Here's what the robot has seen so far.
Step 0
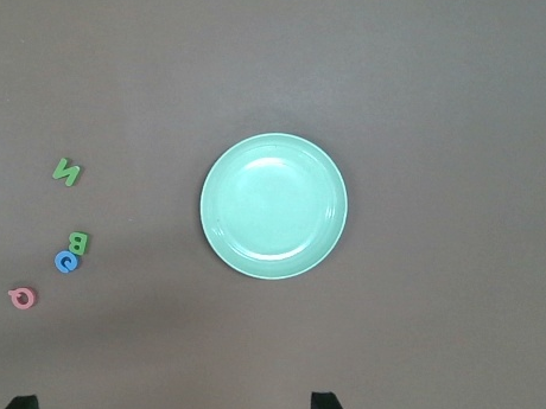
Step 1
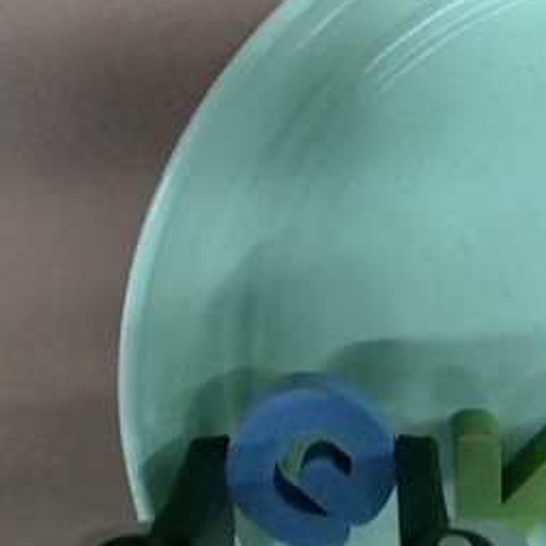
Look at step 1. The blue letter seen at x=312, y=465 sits 142 mm from the camera.
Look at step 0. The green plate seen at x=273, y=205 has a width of 200 mm.
